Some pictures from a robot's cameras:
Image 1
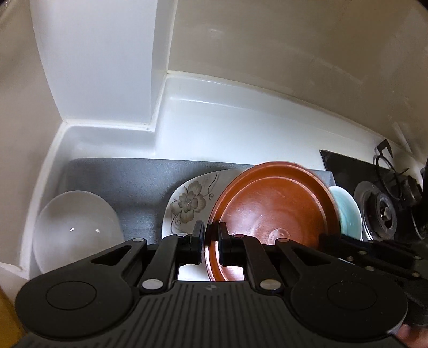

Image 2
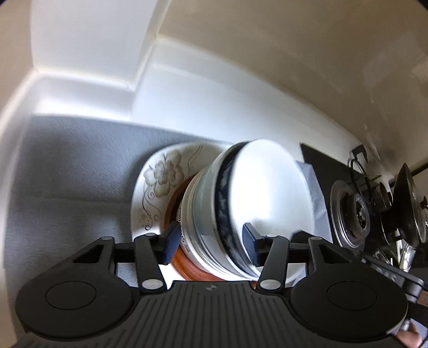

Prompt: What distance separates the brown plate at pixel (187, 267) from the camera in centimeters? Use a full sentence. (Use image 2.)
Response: The distance from the camera to the brown plate at pixel (187, 267) is 18.3cm.

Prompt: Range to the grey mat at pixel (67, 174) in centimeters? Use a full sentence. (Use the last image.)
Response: The camera is separated from the grey mat at pixel (67, 174) by 17.6cm.

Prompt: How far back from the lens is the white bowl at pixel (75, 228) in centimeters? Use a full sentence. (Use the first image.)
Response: The camera's distance to the white bowl at pixel (75, 228) comes out to 21.0cm.

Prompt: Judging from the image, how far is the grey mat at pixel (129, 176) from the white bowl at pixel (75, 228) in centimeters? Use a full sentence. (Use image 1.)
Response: In the real scene, the grey mat at pixel (129, 176) and the white bowl at pixel (75, 228) are separated by 10.9cm, point to point.

